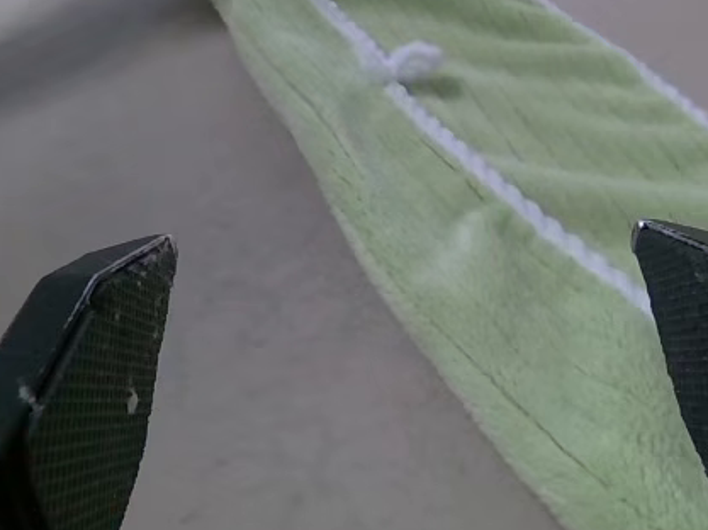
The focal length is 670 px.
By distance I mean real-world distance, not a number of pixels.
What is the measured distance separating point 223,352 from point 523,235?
0.372 ft

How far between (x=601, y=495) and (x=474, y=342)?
57 mm

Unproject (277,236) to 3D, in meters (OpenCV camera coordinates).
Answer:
(-0.030, -0.011, 0.265)

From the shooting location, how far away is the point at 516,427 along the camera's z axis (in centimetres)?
20.0

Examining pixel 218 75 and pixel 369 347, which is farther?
pixel 218 75

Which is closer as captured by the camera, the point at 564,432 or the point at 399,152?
the point at 564,432

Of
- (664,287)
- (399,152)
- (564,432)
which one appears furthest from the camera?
(399,152)

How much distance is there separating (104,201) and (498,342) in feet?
0.599

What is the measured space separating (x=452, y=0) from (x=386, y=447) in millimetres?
226

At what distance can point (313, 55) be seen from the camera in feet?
1.007

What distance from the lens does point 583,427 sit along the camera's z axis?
193 mm

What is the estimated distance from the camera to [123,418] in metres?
0.079

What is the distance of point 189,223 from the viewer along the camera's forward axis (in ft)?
0.909

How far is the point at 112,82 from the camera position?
342mm

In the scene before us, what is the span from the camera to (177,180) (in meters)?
0.292

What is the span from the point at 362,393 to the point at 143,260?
5.59 inches

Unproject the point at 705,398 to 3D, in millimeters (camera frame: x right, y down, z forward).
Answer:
(44, 16, 84)

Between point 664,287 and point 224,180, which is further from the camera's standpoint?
point 224,180

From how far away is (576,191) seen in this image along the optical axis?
252 millimetres

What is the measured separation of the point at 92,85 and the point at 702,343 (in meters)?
0.332

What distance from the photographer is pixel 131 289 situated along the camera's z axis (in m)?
0.083

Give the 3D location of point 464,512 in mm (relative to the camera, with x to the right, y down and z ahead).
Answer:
(31, 69, 194)

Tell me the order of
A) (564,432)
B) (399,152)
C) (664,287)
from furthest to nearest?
(399,152) → (564,432) → (664,287)
